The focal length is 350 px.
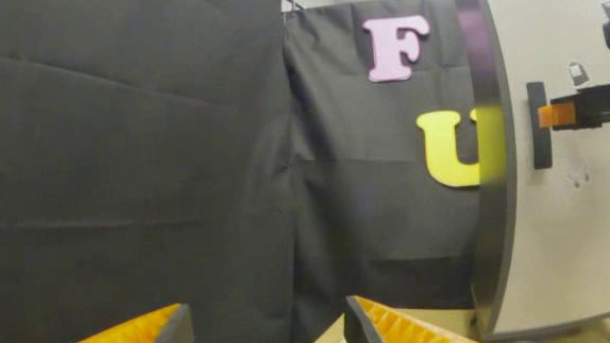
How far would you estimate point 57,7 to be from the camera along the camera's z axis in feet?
1.874

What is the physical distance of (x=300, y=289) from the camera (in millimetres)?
1284

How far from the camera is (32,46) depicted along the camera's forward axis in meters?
0.530

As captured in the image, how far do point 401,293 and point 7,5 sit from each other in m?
1.555

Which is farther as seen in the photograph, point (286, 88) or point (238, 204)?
point (286, 88)

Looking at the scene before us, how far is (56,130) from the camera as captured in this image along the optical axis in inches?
23.43

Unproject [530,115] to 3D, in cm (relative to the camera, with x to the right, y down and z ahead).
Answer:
(40.1, -9.3, 49.5)

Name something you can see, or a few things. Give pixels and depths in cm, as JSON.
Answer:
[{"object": "handle", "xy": [540, 125], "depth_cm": 47.7}]

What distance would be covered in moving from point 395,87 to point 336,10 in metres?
0.570

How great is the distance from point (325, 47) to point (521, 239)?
1266mm

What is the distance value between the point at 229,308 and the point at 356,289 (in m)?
0.500

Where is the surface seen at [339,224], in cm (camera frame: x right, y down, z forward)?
(13.3, 22.9, 126.8)

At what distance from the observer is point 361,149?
4.302 ft

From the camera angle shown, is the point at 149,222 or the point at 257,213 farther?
the point at 257,213

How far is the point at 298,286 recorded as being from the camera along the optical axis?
1.286m

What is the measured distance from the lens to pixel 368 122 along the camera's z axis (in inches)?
52.67

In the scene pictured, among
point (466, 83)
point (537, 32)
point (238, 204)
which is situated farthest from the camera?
point (466, 83)

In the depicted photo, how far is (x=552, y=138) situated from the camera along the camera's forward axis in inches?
18.78
